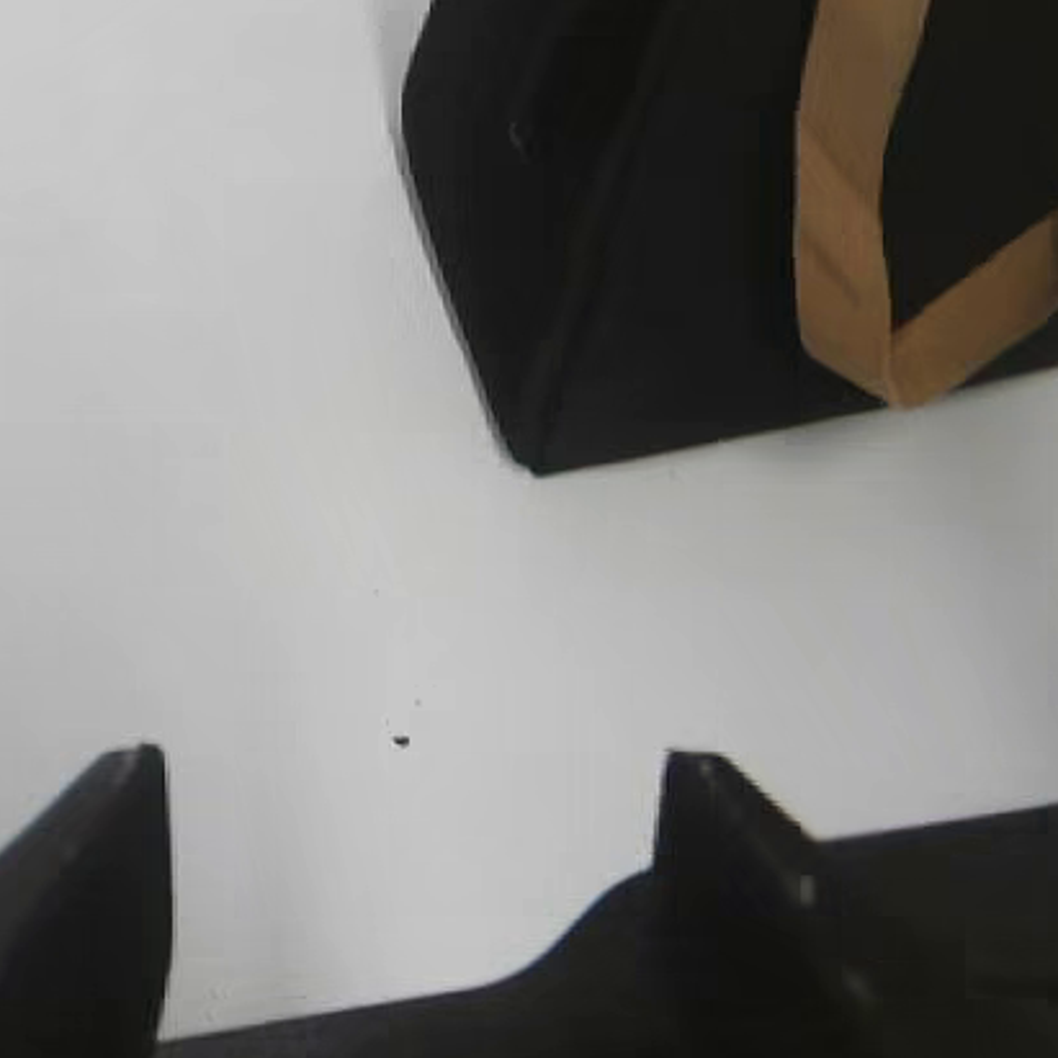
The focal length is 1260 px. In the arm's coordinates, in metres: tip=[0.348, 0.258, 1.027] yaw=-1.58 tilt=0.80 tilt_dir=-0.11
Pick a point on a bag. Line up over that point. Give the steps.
Bag: at (603, 96)
Where the gripper would land: (307, 1017)
Offset right in the image ≈ 0.055 m
Offset up in the image ≈ 0.193 m
Image right, in the arm's axes = (cos(yaw), sin(yaw)) = (cos(-1.58), sin(-1.58)) = (-0.009, -1.000)
Image up, in the arm's axes = (-sin(yaw), cos(yaw)) = (1.000, -0.009)
Move = offset right × image right + offset up × image up = 0.055 × (-0.009, -1.000) + 0.193 × (1.000, -0.009) = (0.193, -0.057) m
New position = tip + move = (0.348, 0.258) + (0.193, -0.057) = (0.541, 0.201) m
Distance to move = √(0.193² + (-0.057)²) = 0.201 m
Lined up before moving (within 0.02 m)? 0.201 ≥ 0.02, so no
